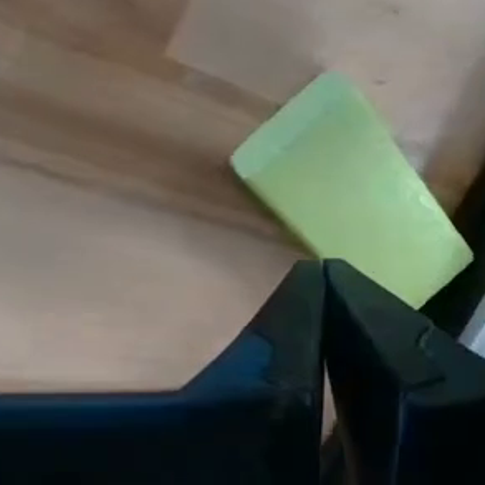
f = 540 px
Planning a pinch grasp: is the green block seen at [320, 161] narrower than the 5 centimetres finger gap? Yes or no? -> Yes
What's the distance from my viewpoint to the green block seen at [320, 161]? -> 12.1 centimetres
